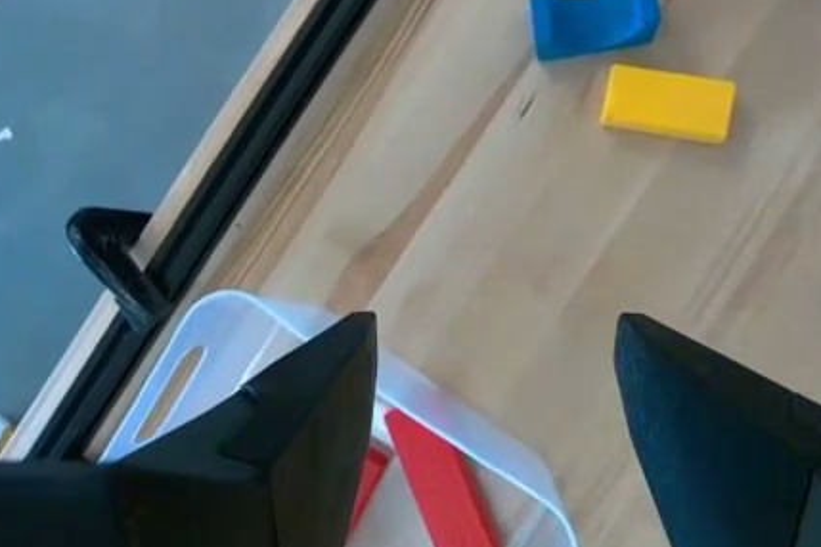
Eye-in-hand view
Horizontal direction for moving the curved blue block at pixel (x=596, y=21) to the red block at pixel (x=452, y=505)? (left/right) Left.
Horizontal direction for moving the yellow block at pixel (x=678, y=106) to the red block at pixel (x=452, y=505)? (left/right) Left.
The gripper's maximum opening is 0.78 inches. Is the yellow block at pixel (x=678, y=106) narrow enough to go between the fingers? No.
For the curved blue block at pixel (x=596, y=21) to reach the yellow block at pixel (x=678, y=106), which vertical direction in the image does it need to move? Down.
